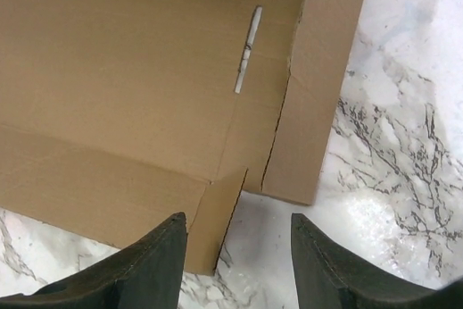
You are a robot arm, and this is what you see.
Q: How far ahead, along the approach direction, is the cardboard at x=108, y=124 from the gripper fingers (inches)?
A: I'd say 4 inches.
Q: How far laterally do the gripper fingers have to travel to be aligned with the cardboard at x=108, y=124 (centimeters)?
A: I'd say 9 centimeters left.
